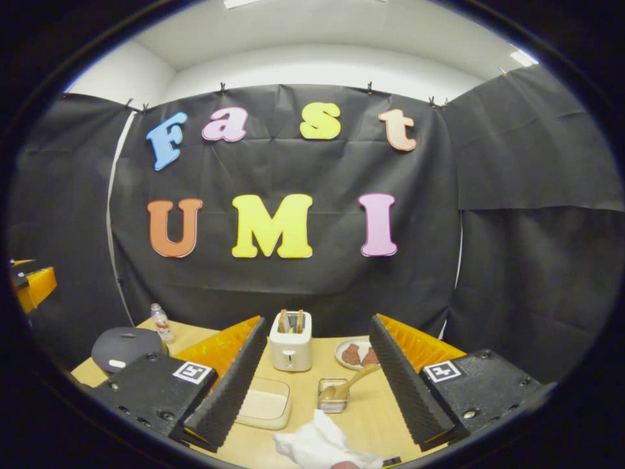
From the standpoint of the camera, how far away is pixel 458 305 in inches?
31.89

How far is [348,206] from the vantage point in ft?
2.963

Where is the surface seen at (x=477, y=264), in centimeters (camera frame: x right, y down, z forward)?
(75.9, 14.9, 73.4)

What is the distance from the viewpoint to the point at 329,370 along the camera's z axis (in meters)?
0.551

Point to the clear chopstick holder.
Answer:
[333,395]

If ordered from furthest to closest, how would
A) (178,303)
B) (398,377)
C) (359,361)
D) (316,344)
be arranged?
(178,303) → (316,344) → (359,361) → (398,377)

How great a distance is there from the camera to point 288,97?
884 mm

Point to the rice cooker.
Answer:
(126, 347)

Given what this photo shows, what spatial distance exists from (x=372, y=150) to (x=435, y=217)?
476mm

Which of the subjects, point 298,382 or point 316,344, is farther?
point 316,344

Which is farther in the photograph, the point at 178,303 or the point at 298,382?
the point at 178,303

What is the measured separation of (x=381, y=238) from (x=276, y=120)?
0.816 metres

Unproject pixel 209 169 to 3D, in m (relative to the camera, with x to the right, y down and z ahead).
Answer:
(-0.485, -0.348, 0.859)

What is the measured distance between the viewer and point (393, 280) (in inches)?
34.80

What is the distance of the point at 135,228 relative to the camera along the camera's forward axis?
772 mm

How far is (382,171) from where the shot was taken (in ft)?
2.972

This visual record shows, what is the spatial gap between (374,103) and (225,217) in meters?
1.037

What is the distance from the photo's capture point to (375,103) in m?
0.915

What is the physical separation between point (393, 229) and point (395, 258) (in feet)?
0.481
